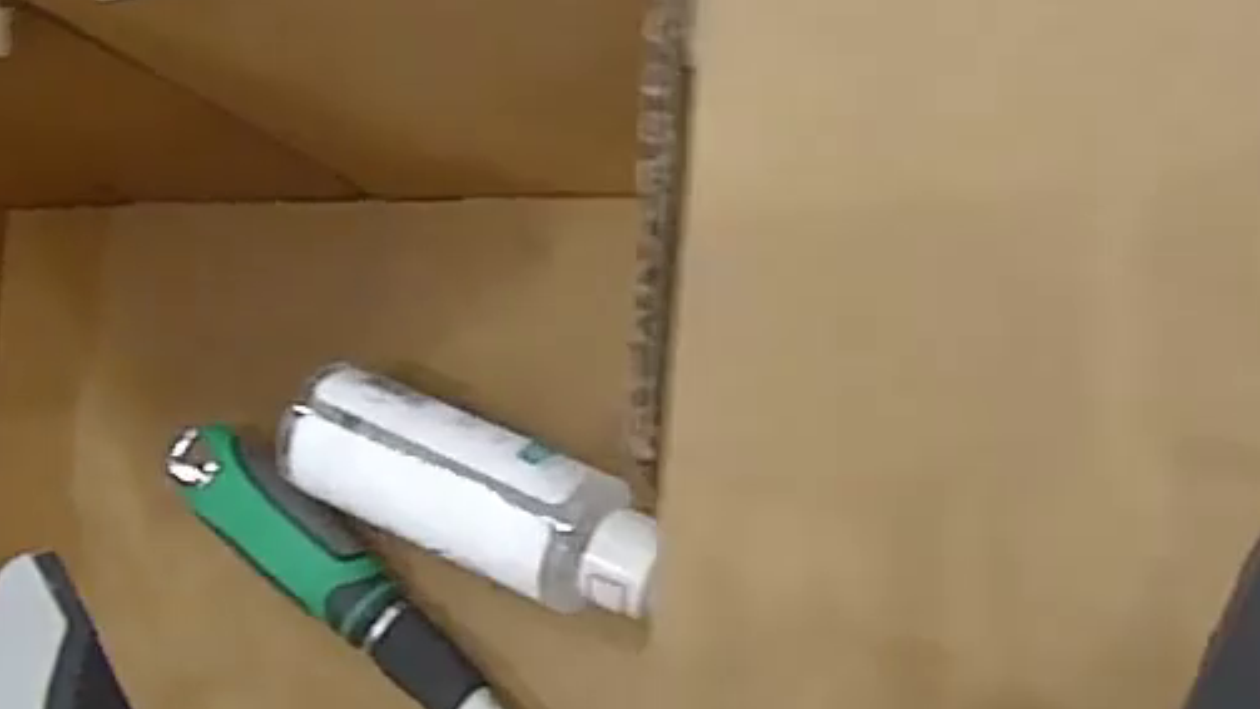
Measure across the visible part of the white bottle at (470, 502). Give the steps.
Real span ≈ 3.7 cm
Endpoints: (446, 558), (503, 430)
Apparent span = √((503 − 446)² + (558 − 430)²) = 140 px
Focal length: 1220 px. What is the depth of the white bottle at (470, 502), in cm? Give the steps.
Distance = focal length × real span / apparent span = 1220 × 3.7 / 140 = 32.2 cm
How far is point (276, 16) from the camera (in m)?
0.245
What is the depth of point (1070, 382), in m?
0.159
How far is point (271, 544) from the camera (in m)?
0.349
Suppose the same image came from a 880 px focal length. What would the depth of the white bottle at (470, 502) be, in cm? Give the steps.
Distance = focal length × real span / apparent span = 880 × 3.7 / 140 = 23.3 cm
